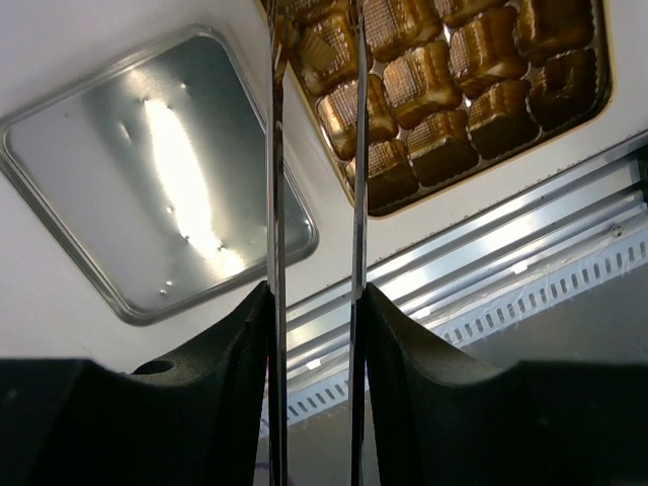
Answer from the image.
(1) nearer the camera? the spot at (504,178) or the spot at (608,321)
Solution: spot at (504,178)
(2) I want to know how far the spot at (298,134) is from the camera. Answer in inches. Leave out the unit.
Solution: 11.6
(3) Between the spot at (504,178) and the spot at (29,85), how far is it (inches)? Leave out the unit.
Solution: 14.1
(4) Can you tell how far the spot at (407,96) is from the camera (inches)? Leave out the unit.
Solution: 10.4
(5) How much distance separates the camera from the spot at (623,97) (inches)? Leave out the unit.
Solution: 12.1
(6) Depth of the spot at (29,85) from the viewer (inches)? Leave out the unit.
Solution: 10.4
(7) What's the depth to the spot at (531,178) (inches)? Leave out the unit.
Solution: 13.0
